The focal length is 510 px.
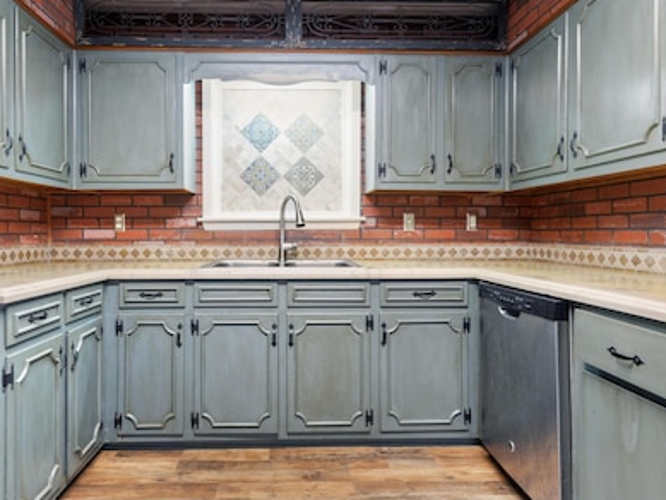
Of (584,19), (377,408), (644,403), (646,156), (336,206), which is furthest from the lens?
(336,206)

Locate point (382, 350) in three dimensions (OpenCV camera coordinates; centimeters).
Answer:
(24, 49, 259)

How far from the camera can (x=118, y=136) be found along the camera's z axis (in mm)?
2739

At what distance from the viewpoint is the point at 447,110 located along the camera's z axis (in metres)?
2.89

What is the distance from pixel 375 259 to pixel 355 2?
58.5 inches

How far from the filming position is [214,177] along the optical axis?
3036mm

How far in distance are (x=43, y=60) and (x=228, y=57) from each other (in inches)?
36.3

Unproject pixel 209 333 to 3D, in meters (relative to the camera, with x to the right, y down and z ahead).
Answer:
(-0.61, 0.40, 2.51)

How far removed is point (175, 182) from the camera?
2.77 m

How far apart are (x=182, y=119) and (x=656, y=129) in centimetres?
218

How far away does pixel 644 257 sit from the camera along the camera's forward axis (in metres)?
2.26

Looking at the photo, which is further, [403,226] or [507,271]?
[403,226]

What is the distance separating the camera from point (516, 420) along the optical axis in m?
2.17

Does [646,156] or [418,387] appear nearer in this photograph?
[646,156]

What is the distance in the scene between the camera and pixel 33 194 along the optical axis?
2830mm

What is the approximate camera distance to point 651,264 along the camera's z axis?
2.22m

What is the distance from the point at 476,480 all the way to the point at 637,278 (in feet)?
3.54

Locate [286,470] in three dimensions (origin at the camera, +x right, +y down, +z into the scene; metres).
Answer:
(-0.21, 0.99, 2.35)

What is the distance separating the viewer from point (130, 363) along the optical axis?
2.49 metres

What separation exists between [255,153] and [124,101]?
0.79 meters

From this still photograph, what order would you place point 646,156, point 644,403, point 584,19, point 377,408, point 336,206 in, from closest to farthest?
point 644,403
point 646,156
point 584,19
point 377,408
point 336,206

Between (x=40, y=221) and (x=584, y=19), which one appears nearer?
(x=584, y=19)

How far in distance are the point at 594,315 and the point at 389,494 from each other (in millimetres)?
1110
